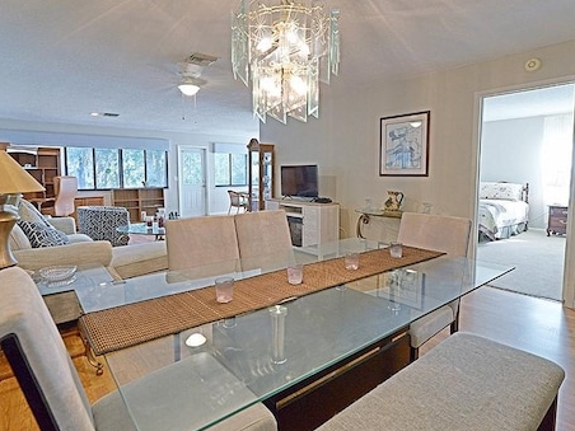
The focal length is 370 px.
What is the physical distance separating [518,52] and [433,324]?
280 centimetres

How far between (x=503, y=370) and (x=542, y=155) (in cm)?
746

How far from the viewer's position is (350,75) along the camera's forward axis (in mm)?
4110

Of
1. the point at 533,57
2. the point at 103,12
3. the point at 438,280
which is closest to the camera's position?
the point at 438,280

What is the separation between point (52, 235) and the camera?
308 cm

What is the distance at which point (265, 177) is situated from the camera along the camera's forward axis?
6175mm

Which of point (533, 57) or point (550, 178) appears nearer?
point (533, 57)

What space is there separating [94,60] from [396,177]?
3.44m

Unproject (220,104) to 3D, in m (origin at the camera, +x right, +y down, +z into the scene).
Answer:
(-1.04, -1.73, 5.66)

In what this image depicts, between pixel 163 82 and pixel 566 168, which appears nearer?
pixel 163 82

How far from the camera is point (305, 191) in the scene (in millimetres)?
5427

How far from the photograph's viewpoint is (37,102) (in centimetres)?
535

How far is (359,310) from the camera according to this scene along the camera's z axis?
165 cm

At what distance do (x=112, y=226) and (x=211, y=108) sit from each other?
2.39 m

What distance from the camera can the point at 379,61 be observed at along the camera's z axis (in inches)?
141

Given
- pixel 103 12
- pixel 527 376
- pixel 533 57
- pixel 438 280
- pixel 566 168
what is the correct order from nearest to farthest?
pixel 527 376, pixel 438 280, pixel 103 12, pixel 533 57, pixel 566 168

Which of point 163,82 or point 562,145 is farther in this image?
point 562,145

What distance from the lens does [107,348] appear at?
118 centimetres

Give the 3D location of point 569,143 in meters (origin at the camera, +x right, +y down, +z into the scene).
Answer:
(5.31, -1.38, 6.79)

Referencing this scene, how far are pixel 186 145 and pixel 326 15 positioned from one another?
7.21 m

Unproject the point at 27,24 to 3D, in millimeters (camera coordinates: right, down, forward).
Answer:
(-1898, -1398, 2651)

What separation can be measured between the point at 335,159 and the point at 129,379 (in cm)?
441

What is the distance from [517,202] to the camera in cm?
687
